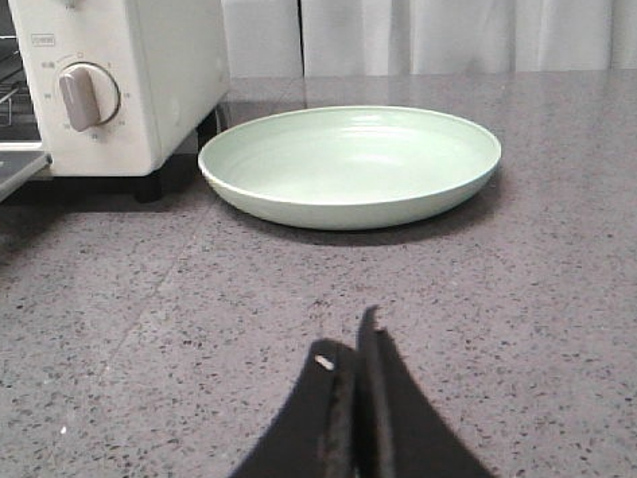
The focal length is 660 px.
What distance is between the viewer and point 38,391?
10.71 inches

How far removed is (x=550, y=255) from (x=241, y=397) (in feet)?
0.598

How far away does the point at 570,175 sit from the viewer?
447 millimetres

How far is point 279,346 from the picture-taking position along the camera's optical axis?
28.9 cm

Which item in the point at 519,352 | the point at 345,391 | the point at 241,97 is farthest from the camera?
the point at 241,97

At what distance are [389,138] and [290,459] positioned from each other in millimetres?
435

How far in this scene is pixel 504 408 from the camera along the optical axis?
24.6 centimetres

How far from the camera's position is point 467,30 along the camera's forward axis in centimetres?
70.6

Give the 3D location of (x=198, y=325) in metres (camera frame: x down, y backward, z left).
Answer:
(0.039, -0.307, 0.055)

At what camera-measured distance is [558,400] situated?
0.248 m

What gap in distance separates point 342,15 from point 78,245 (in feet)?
1.459

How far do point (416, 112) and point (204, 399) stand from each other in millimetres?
311

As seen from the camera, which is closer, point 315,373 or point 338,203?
point 315,373

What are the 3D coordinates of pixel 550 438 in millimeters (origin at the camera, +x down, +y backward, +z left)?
(69, -231, -80)

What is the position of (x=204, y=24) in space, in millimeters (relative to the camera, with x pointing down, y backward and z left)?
(-161, -495, 86)

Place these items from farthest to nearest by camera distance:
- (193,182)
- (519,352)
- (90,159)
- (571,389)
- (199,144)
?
(199,144) > (193,182) > (90,159) > (519,352) > (571,389)

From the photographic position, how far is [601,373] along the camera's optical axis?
0.260m

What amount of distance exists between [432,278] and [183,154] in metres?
0.268

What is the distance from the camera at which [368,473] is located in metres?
0.092

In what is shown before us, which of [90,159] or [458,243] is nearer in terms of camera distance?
[458,243]

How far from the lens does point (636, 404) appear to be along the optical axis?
0.799 ft

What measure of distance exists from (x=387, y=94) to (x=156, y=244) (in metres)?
0.357

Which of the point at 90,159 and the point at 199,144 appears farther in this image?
the point at 199,144
